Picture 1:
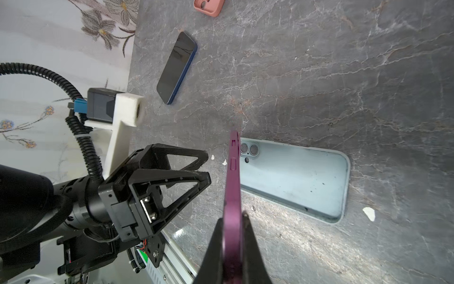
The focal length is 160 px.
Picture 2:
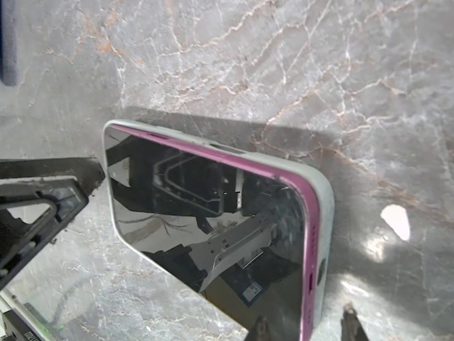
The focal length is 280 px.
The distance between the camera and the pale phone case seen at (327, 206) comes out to 3.9 inches.
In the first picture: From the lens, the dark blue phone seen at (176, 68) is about 14.2 inches away.
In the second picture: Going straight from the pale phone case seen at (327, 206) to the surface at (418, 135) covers 1.5 inches.
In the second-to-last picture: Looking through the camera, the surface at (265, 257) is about 8.7 inches away.
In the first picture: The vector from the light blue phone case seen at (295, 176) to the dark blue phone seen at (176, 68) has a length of 12.7 inches.
